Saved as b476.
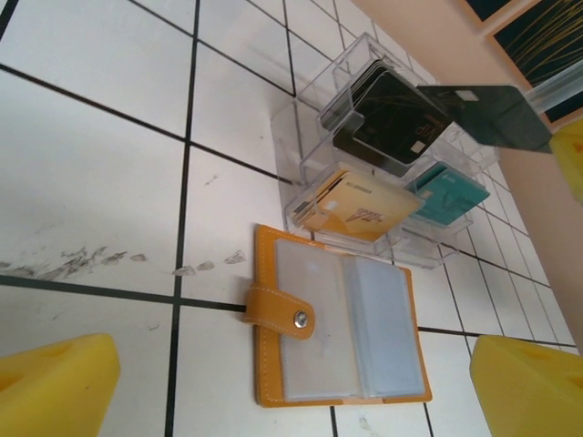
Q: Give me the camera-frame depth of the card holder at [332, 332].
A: 22.2 cm
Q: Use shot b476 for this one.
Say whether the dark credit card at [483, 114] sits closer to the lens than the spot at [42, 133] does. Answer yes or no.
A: no
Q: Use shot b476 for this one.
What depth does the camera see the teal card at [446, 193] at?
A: 30.6 cm
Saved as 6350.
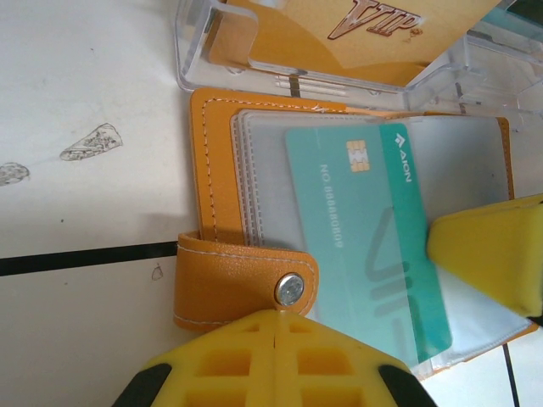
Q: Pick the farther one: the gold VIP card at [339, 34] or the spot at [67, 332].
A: the gold VIP card at [339, 34]
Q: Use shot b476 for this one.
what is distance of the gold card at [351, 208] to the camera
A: 25.4 cm
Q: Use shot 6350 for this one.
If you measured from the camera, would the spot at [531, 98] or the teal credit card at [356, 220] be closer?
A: the teal credit card at [356, 220]
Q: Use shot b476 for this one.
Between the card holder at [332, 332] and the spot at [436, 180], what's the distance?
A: 15.2 cm
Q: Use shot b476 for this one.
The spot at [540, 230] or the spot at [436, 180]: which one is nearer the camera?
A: the spot at [436, 180]
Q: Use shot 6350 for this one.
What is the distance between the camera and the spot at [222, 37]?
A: 9.4 cm
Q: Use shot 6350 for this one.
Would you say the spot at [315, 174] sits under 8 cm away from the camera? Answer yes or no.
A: no
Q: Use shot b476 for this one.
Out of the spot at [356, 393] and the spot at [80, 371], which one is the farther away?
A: the spot at [356, 393]
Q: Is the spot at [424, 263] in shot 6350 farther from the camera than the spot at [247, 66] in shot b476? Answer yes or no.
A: no
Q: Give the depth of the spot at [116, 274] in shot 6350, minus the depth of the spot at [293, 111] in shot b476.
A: -22.8 cm
